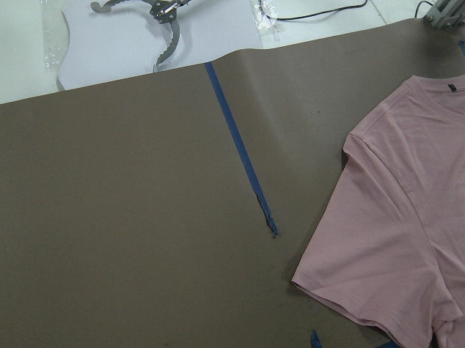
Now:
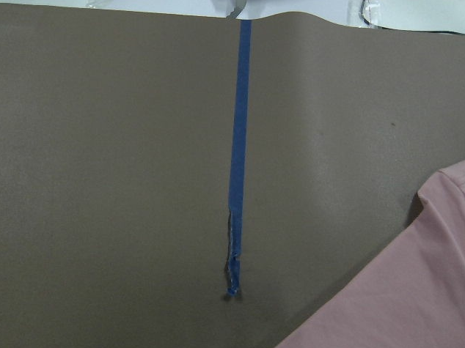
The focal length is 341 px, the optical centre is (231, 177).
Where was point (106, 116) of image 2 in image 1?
[157, 162]
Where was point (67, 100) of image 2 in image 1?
[126, 160]
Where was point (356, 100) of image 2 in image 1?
[294, 103]
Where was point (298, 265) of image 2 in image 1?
[300, 208]
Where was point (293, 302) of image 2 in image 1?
[304, 227]
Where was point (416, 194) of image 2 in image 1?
[342, 150]
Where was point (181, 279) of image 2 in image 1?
[248, 237]
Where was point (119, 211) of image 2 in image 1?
[198, 215]
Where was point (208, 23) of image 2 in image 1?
[184, 72]
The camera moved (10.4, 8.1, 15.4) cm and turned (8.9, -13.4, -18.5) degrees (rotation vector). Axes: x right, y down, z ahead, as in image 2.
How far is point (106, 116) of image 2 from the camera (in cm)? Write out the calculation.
Match in image 1: (157, 162)
Lens distortion: small
With the camera's turn undone = (157, 162) rotated by (-8.9, 13.4, 18.5) degrees = (237, 205)
Parallax in x = 237 − 106 = 131 px
Pixels from centre = 237 − 231 = 6 px
Depth = (focal length × move right − pixels from centre × move ahead) / parallax = (341 × 10.4 − 6 × 15.4) / 131 = (3546.4 − 92.4) / 131 = 3454 / 131 = 26.4 cm
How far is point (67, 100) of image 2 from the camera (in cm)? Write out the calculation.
Match in image 1: (126, 160)
Lens distortion: small
With the camera's turn undone = (126, 160) rotated by (-8.9, 13.4, 18.5) degrees = (210, 193)
Parallax in x = 210 − 67 = 143 px
Pixels from centre = 210 − 231 = -21 px
Depth = (focal length × move right − pixels from centre × move ahead) / parallax = (341 × 10.4 − (-21) × 15.4) / 143 = (3546.4 − (-323.4)) / 143 = 3869.8 / 143 = 27.1 cm
